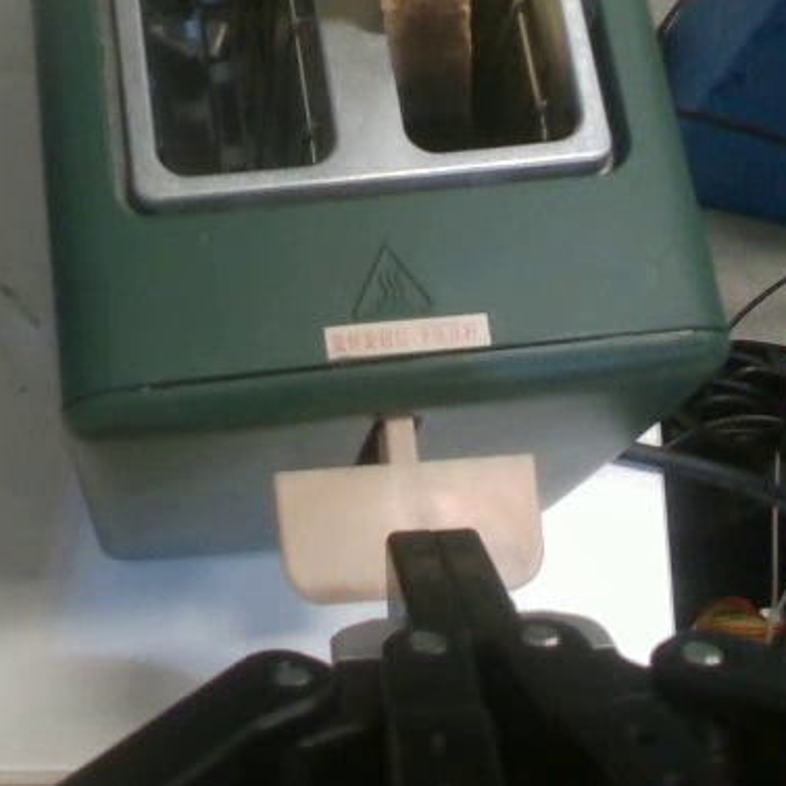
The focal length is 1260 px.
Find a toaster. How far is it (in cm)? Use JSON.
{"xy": [367, 178], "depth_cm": 23.6}
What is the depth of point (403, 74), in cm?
25.6
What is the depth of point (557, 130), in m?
0.25
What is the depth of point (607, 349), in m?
0.23
